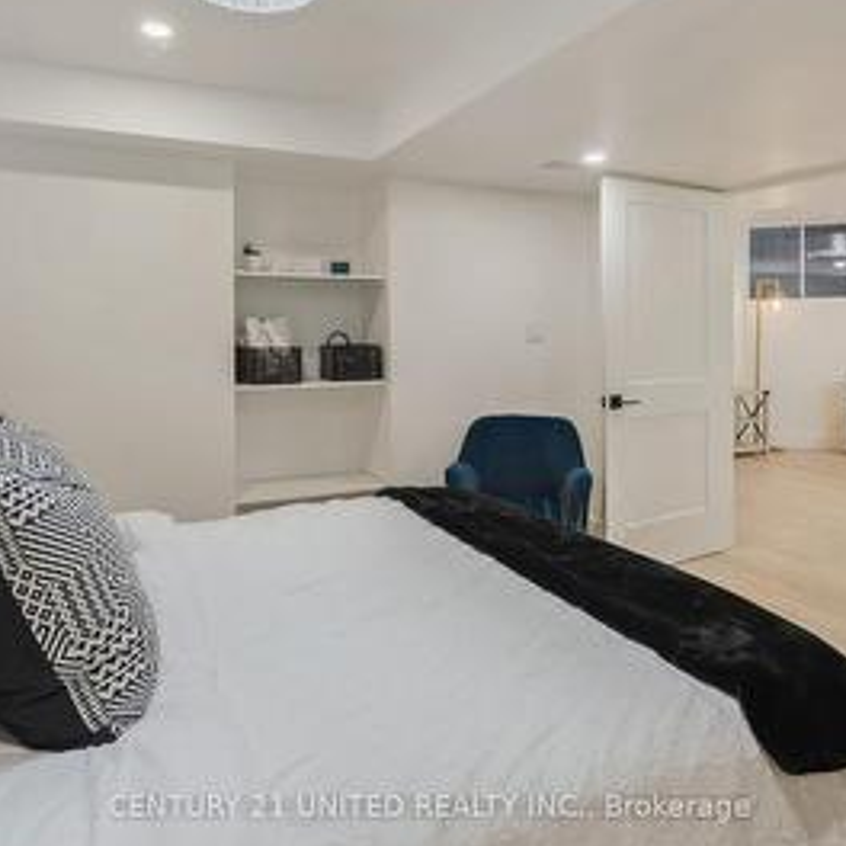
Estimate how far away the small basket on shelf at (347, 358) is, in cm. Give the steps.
Edge pixels: (318, 355), (384, 355)
Physical size ≈ 34.7 cm
Size in pixels = 384 - 318 = 66 px
Focal length ≈ 700 px
Distance from the camera = focal length * physical size / size in pixels = 700 * 34.7 / 66 = 368.0 cm
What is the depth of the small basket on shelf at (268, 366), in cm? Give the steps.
Edge pixels: (234, 364), (302, 364)
Physical size ≈ 33.9 cm
Size in pixels = 302 - 234 = 68 px
Distance from the camera = focal length * physical size / size in pixels = 700 * 33.9 / 68 = 349.0 cm
